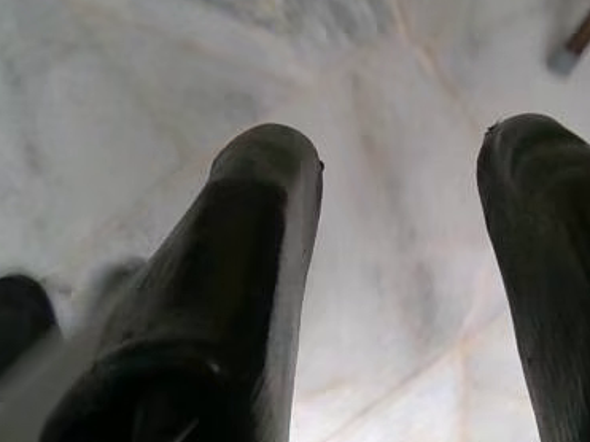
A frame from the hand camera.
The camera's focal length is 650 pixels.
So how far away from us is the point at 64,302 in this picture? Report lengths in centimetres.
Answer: 66.0
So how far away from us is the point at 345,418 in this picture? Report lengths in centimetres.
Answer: 65.7
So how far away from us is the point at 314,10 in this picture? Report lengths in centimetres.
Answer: 63.3
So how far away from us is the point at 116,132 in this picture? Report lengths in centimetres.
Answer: 64.8
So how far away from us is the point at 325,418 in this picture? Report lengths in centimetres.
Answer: 65.8
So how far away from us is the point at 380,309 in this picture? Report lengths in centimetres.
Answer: 64.9
